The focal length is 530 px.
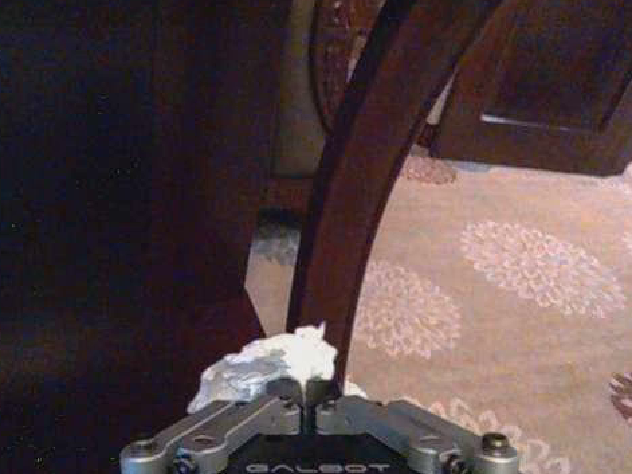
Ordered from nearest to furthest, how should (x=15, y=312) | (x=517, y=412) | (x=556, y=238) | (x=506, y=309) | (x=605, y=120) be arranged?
(x=15, y=312)
(x=517, y=412)
(x=506, y=309)
(x=556, y=238)
(x=605, y=120)

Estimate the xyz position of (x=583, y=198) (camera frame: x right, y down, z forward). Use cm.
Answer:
(96.6, -13.9, 198.9)

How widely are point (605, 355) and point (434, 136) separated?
1.092 metres

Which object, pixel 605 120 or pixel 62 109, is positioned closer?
pixel 62 109

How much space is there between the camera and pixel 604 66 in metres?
1.994

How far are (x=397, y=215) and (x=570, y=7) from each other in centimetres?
97.0

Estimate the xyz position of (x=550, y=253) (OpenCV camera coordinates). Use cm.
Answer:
(67.0, 4.8, 155.5)

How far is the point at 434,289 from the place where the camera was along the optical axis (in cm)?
126.3

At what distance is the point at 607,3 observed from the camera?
186.5 centimetres

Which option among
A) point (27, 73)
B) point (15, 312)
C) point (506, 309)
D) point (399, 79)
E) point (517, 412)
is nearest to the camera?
point (399, 79)

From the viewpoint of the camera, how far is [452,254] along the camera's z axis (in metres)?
1.427

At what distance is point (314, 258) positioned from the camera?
0.516m

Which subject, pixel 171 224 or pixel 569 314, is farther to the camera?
pixel 569 314

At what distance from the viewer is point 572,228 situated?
5.676 feet

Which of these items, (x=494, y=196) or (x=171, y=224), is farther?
(x=494, y=196)

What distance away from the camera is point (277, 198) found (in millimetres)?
1249

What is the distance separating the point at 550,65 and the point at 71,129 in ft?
5.863

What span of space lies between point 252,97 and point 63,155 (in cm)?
28.1

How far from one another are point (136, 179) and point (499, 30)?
1.521 meters

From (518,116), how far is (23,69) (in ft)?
5.991

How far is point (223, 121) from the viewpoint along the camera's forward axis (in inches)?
30.53

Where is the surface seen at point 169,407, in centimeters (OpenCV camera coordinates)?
(-20.9, 24.3, 72.0)

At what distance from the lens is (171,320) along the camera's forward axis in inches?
34.09
